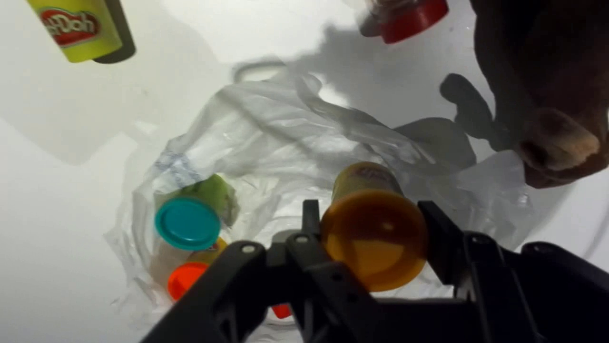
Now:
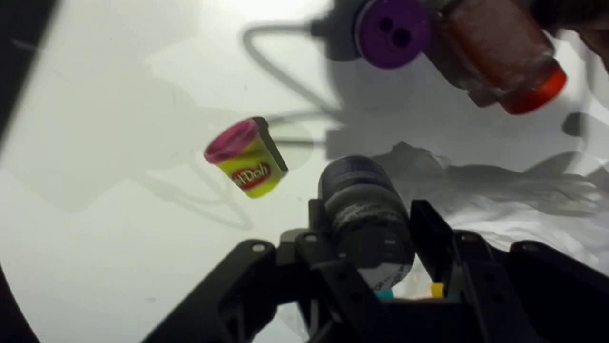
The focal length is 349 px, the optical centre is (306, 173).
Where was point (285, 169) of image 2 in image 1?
[132, 48]
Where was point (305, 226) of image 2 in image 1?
[149, 129]
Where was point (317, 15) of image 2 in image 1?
out of view
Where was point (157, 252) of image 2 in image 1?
out of view
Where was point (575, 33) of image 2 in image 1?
out of view
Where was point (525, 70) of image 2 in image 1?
out of view
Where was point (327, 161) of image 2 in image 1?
[184, 52]
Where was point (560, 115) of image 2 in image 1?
[439, 71]
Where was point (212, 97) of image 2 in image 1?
out of view
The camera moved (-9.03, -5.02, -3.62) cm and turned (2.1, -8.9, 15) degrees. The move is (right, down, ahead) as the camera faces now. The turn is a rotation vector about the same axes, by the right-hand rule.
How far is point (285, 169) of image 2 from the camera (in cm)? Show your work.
In image 1: (132, 48)
Lens distortion: small
With the camera's turn undone = (132, 48) rotated by (-2.1, 8.9, -15) degrees = (174, 108)
Disparity in x = 174 - 285 = -111 px
Pixels from centre = 174 - 306 = -132 px
Depth = (focal length × move right - pixels from centre × move ahead) / disparity = (349 × (-9.03) - (-132) × (-3.62)) / (-111) = (-3151.47 - 477.84) / (-111) = -3629.31 / (-111) = 32.7 cm
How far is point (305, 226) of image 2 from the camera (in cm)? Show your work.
In image 1: (149, 129)
Lens distortion: small
With the camera's turn undone = (149, 129) rotated by (-2.1, 8.9, -15) degrees = (206, 177)
Disparity in x = 206 - 305 = -99 px
Pixels from centre = 206 - 306 = -100 px
Depth = (focal length × move right - pixels from centre × move ahead) / disparity = (349 × (-9.03) - (-100) × (-3.62)) / (-99) = (-3151.47 - 362) / (-99) = -3513.47 / (-99) = 35.5 cm
